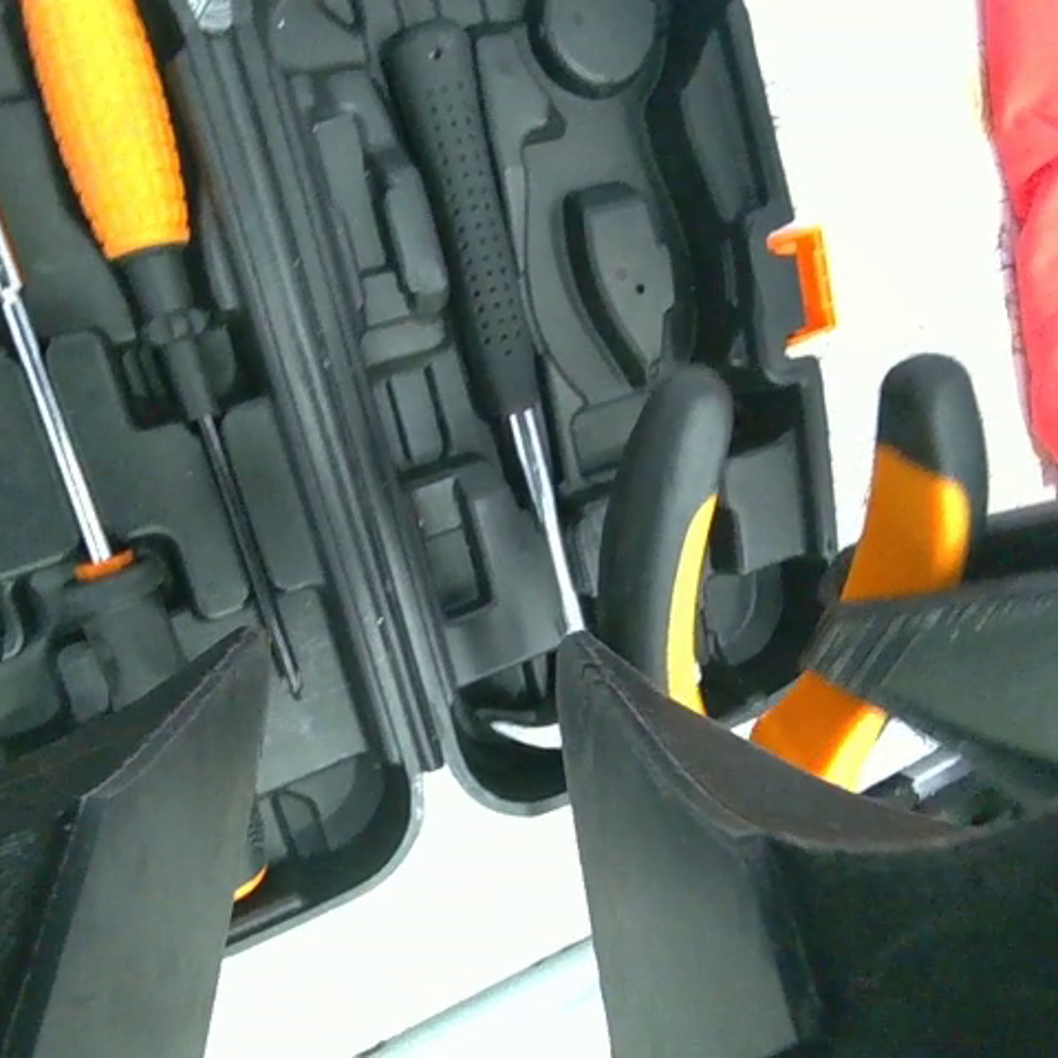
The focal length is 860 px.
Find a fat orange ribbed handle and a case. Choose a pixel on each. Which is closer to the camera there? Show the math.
Fat orange ribbed handle: at (95, 65), depth ~ 18.8 cm
Case: at (633, 153), depth ~ 25.5 cm
Comparison: 18.8 < 25.5
Answer: fat orange ribbed handle
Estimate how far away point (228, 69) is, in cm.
19.8
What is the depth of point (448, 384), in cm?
24.6
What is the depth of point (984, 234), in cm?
31.7
